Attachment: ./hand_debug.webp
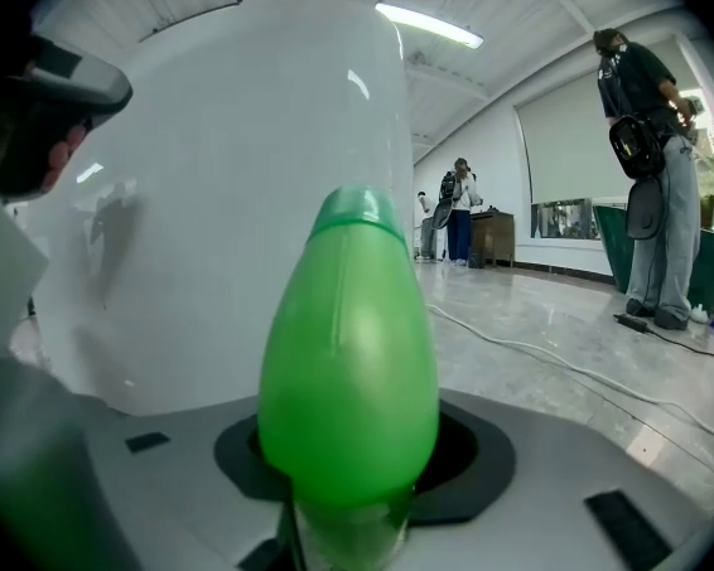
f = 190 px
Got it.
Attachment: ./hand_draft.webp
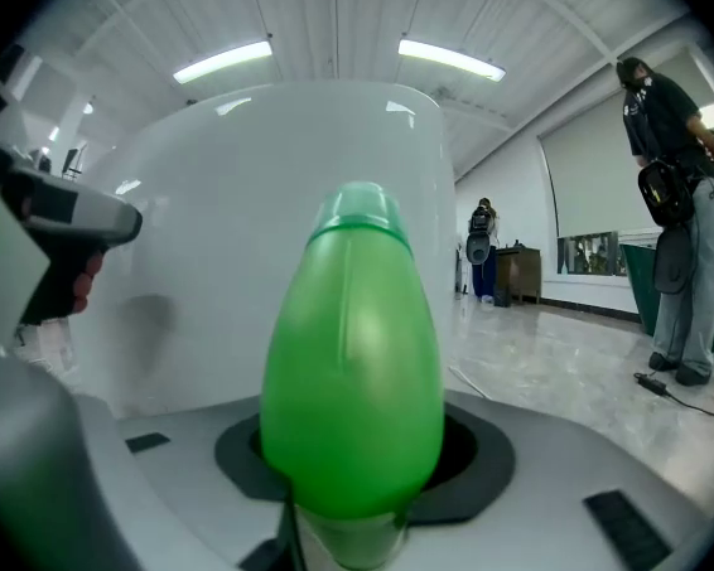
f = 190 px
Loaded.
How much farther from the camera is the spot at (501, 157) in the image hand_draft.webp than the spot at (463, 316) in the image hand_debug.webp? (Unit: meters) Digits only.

2.06

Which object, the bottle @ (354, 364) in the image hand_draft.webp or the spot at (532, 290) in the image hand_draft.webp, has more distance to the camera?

spot at (532, 290) in the image hand_draft.webp

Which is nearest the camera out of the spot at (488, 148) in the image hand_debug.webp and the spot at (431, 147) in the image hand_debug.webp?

spot at (488, 148) in the image hand_debug.webp

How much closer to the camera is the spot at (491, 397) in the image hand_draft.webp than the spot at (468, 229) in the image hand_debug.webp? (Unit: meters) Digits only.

1.95

